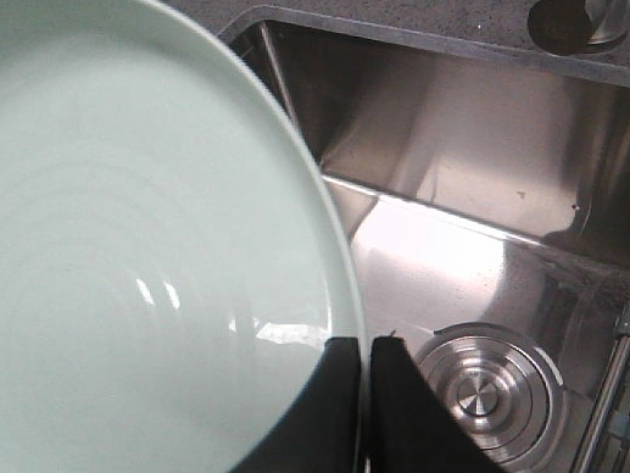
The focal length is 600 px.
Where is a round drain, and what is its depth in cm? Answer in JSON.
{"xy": [490, 390], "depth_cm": 49.0}
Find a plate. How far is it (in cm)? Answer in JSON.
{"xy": [138, 288], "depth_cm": 15.5}
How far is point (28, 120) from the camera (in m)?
0.164
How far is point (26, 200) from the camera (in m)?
0.163
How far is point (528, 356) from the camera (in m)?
0.502
